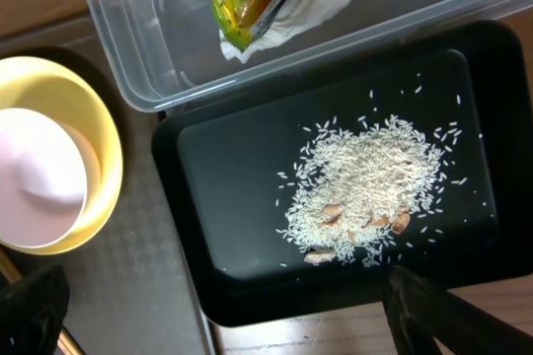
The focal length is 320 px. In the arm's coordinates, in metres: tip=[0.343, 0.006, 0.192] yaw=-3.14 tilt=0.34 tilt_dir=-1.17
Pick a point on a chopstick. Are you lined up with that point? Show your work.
Chopstick: at (4, 260)
Where the gripper would land: (253, 188)
Error right in the picture ≈ -0.261 m
Error up in the picture ≈ -0.086 m
Picture right, in the arm's axes = (cos(yaw), sin(yaw)) = (cos(-3.14), sin(-3.14)) = (-1.000, -0.002)
Picture up, in the arm's axes = (-sin(yaw), cos(yaw)) = (0.002, -1.000)
Move = error right × picture right + error up × picture up = -0.261 × (-1.000, -0.002) + (-0.086) × (0.002, -1.000) = (0.261, 0.087) m
Goal = tip + move = (0.343, 0.006) + (0.261, 0.087) = (0.604, 0.093) m
Length of the move = √(0.261² + 0.087²) = 0.275 m
Lined up (within 0.02 m)? 0.275 ≥ 0.02, so no
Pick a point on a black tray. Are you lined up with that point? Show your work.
Black tray: at (221, 157)
Where the gripper would land: (253, 188)
Error right in the picture ≈ -0.028 m
Error up in the picture ≈ 0.028 m
Picture right, in the arm's axes = (cos(yaw), sin(yaw)) = (cos(-3.14), sin(-3.14)) = (-1.000, -0.002)
Picture up, in the arm's axes = (-sin(yaw), cos(yaw)) = (0.002, -1.000)
Move = error right × picture right + error up × picture up = -0.028 × (-1.000, -0.002) + 0.028 × (0.002, -1.000) = (0.028, -0.028) m
Goal = tip + move = (0.343, 0.006) + (0.028, -0.028) = (0.371, -0.022) m
Length of the move = √(0.028² + (-0.028)²) = 0.040 m
Lined up (within 0.02 m)? 0.040 ≥ 0.02, so no
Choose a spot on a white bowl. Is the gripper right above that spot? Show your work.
White bowl: at (22, 167)
Where the gripper would land: (253, 188)
Error right in the picture ≈ -0.226 m
Error up in the picture ≈ 0.016 m
Picture right, in the arm's axes = (cos(yaw), sin(yaw)) = (cos(-3.14), sin(-3.14)) = (-1.000, -0.002)
Picture up, in the arm's axes = (-sin(yaw), cos(yaw)) = (0.002, -1.000)
Move = error right × picture right + error up × picture up = -0.226 × (-1.000, -0.002) + 0.016 × (0.002, -1.000) = (0.226, -0.016) m
Goal = tip + move = (0.343, 0.006) + (0.226, -0.016) = (0.569, -0.010) m
Length of the move = √(0.226² + (-0.016)²) = 0.227 m
Lined up (within 0.02 m)? 0.227 ≥ 0.02, so no
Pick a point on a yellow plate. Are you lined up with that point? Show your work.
Yellow plate: at (22, 82)
Where the gripper would land: (253, 188)
Error right in the picture ≈ -0.221 m
Error up in the picture ≈ 0.097 m
Picture right, in the arm's axes = (cos(yaw), sin(yaw)) = (cos(-3.14), sin(-3.14)) = (-1.000, -0.002)
Picture up, in the arm's axes = (-sin(yaw), cos(yaw)) = (0.002, -1.000)
Move = error right × picture right + error up × picture up = -0.221 × (-1.000, -0.002) + 0.097 × (0.002, -1.000) = (0.221, -0.097) m
Goal = tip + move = (0.343, 0.006) + (0.221, -0.097) = (0.564, -0.091) m
Length of the move = √(0.221² + (-0.097)²) = 0.241 m
Lined up (within 0.02 m)? 0.241 ≥ 0.02, so no
